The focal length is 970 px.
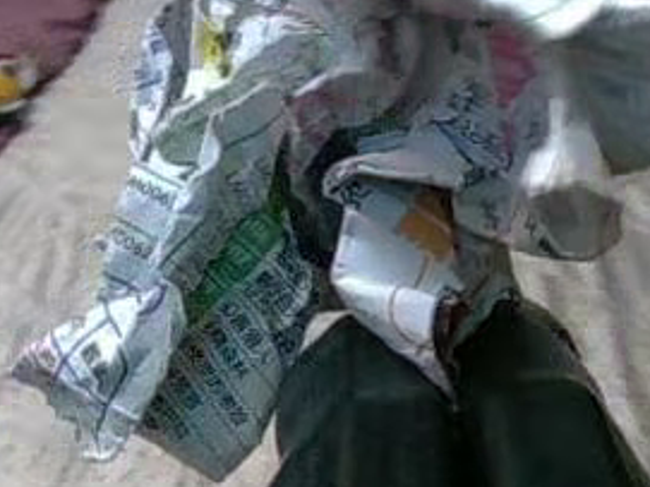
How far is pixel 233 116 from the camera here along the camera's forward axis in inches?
3.65

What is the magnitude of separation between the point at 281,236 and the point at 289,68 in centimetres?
1.6

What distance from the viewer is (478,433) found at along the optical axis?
0.073m

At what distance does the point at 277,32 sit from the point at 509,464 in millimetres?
46

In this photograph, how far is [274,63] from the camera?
3.59 inches

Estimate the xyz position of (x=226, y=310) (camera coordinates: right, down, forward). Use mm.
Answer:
(-10, 7, 97)

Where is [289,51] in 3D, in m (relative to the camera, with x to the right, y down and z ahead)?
(-0.003, -0.017, 0.090)

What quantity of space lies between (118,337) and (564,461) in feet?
0.151

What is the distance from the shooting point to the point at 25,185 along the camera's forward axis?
33.57 inches

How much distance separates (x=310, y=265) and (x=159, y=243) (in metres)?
0.015

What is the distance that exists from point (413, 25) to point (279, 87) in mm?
14

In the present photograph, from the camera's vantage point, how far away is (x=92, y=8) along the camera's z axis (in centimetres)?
111.7

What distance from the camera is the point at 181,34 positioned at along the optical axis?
10.1cm

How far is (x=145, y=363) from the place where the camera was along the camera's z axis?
0.305ft

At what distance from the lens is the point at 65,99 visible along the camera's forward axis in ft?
3.190

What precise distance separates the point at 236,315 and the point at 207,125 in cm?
1.9

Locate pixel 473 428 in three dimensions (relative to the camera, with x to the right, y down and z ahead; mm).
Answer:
(11, 14, 74)

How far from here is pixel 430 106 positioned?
8.8 cm
